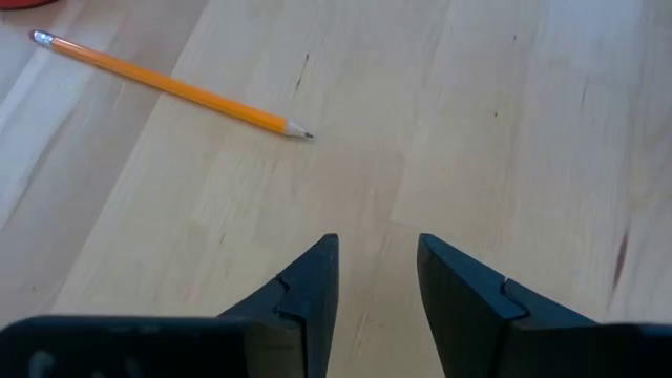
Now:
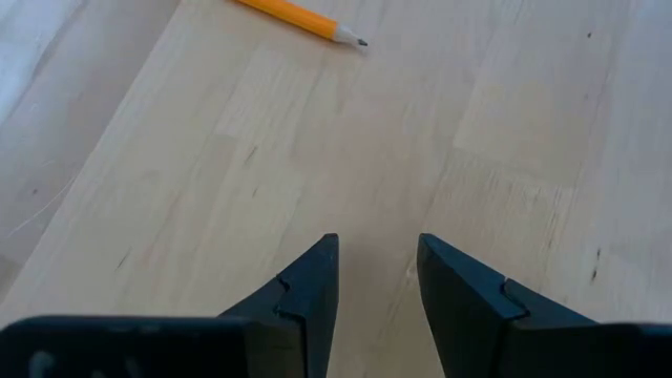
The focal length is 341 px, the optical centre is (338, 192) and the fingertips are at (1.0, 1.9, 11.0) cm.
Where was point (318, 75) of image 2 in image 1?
[274, 165]
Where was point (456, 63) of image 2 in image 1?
[389, 147]
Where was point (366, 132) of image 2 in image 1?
[318, 213]
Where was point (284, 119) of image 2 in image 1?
[247, 206]
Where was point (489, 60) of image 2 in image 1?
[416, 143]
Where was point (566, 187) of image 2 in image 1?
[486, 249]
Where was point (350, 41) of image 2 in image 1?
[298, 134]
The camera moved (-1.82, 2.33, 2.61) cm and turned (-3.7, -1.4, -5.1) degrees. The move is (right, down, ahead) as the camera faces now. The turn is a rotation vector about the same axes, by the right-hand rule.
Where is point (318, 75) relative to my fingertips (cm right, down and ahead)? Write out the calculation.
Match in image 1: (274, 165)
Lens distortion: small
With the camera's turn undone = (274, 165) rotated by (3.7, 1.4, 5.1) degrees = (286, 138)
Disparity in y = 138 − 75 = 63 px
Pixels from centre = 138 − 192 = -54 px
Depth = (focal length × move down − pixels from centre × move ahead) / disparity = (341 × 2.33 − (-54) × 2.61) / 63 = (794.53 − (-140.94)) / 63 = 935.47 / 63 = 14.8 cm
Right of the camera = (x − centre x) × depth / focal length = (318 − 338) × 14.8 / 341 = -0.9 cm
Down from the camera = (y − centre y) × depth / focal length = (75 − 192) × 14.8 / 341 = -5.1 cm
Offset = (right, down, depth) − fingertips = (-0.9, -5.1, 14.8) − (1.0, 1.9, 11.0) = (-1.9, -7.0, 3.8) cm
Is that point where the fingertips would close? no
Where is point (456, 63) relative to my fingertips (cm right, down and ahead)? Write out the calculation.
Match in image 1: (389, 147)
Lens distortion: small
With the camera's turn undone = (389, 147) rotated by (3.7, 1.4, 5.1) degrees = (403, 129)
Disparity in y = 129 − 63 = 66 px
Pixels from centre = 129 − 192 = -63 px
Depth = (focal length × move down − pixels from centre × move ahead) / disparity = (341 × 2.33 − (-63) × 2.61) / 66 = (794.53 − (-164.43)) / 66 = 958.96 / 66 = 14.5 cm
Right of the camera = (x − centre x) × depth / focal length = (456 − 338) × 14.5 / 341 = 5.0 cm
Down from the camera = (y − centre y) × depth / focal length = (63 − 192) × 14.5 / 341 = -5.5 cm
Offset = (right, down, depth) − fingertips = (5.0, -5.5, 14.5) − (1.0, 1.9, 11.0) = (4.0, -7.4, 3.5) cm
Is that point where the fingertips would close? no
